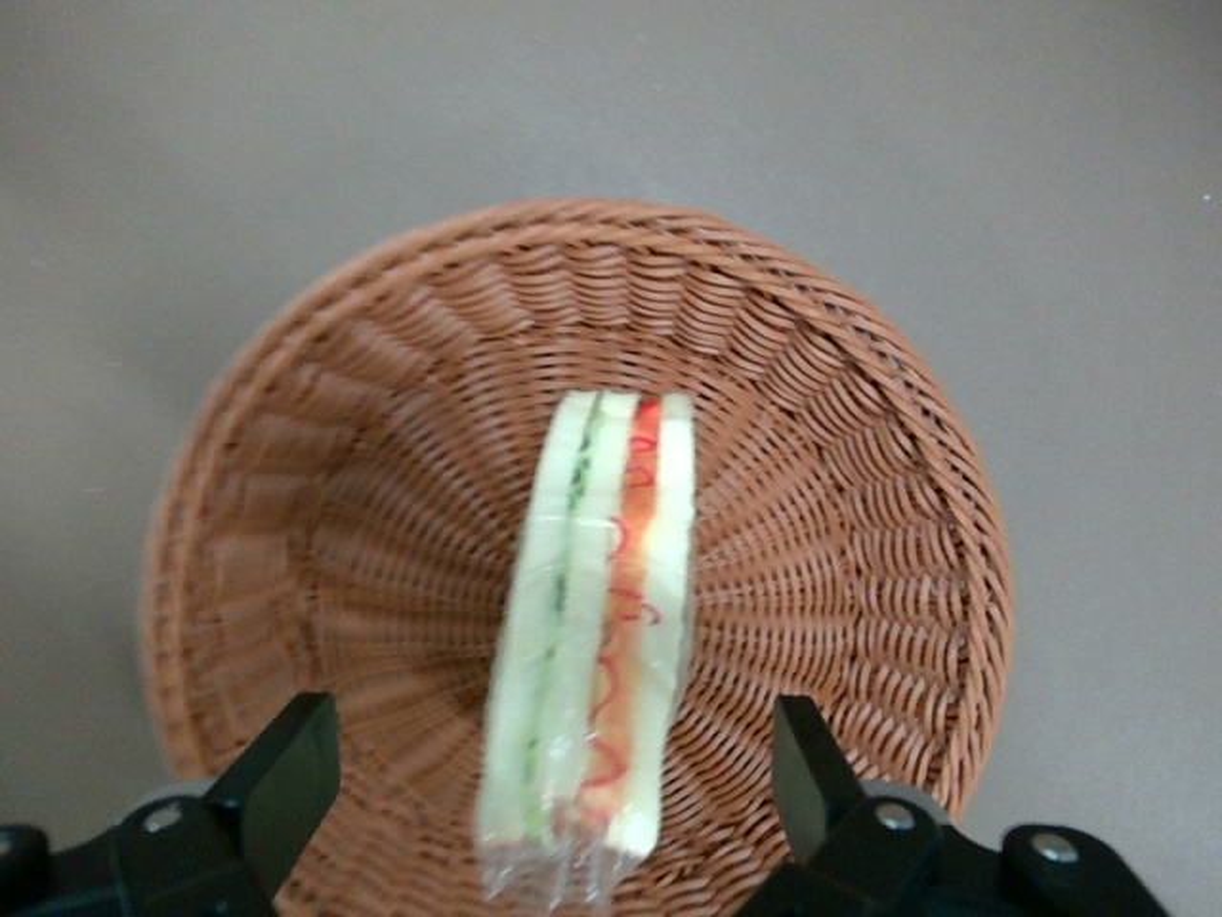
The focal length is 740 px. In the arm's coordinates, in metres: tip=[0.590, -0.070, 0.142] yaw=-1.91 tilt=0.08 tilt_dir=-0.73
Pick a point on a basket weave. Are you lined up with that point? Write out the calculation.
Basket weave: at (333, 535)
Spot straight below the gripper: (566, 652)
Offset right in the image: about -0.092 m
Offset up in the image: about 0.016 m
Image right, in the arm's axes = (cos(yaw), sin(yaw)) = (cos(-1.91), sin(-1.91)) = (-0.333, -0.943)
Image up, in the arm's axes = (-sin(yaw), cos(yaw)) = (0.943, -0.333)
Move = offset right * image right + offset up * image up = -0.092 * (-0.333, -0.943) + 0.016 * (0.943, -0.333) = (0.046, 0.081) m
Goal = tip + move = (0.590, -0.070) + (0.046, 0.081) = (0.636, 0.011) m
Distance to move = sqrt(0.046^2 + 0.081^2) = 0.093 m
Lined up (within 0.02 m)? 0.093 >= 0.02, so no
